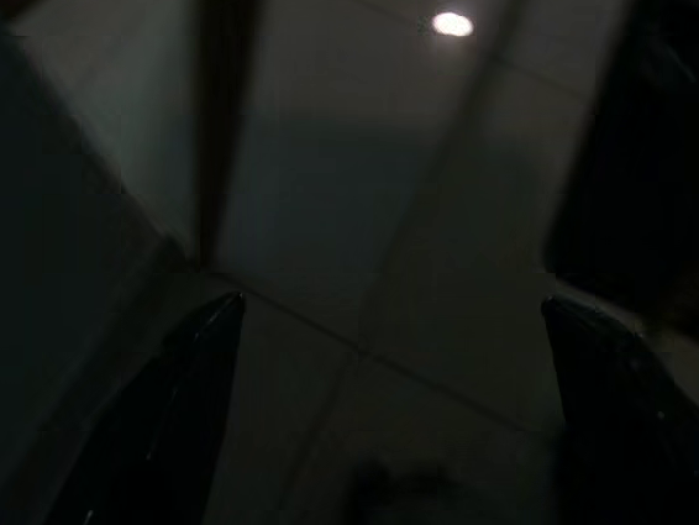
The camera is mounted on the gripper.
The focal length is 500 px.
1. Is it the case that the spot at (660,414) is closer to the camera than the spot at (489,57)? (Y/N)
Y
2. i need the depth for the spot at (330,172)
32.4 inches
3. Based on this photo, what's the distance between the spot at (66,58) and the spot at (193,329)?
37.7 inches
4. Who is nearer to the camera, the spot at (193,329) or the spot at (121,88)?
The spot at (193,329)
